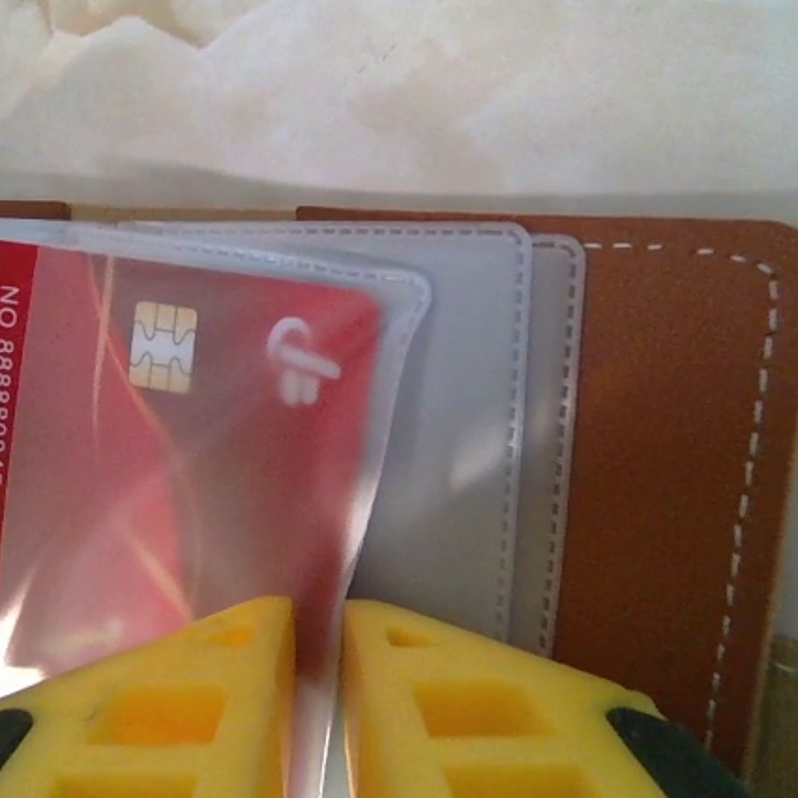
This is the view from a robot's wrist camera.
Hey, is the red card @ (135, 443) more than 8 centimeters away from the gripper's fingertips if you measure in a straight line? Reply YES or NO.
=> NO
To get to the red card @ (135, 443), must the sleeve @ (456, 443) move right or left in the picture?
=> Left
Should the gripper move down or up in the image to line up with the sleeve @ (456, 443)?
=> Up
